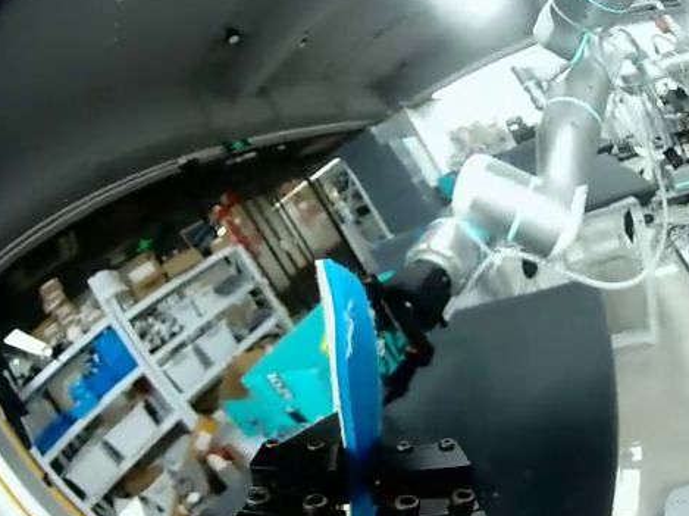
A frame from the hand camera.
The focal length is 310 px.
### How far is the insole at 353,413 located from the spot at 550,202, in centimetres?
36.3 cm

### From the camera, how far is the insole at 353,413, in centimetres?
8.6 cm

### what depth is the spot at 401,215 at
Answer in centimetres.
190.3 cm

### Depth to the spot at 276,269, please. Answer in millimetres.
2957 mm

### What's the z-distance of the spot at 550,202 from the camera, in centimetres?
32.0 cm

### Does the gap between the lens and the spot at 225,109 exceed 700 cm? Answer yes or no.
No

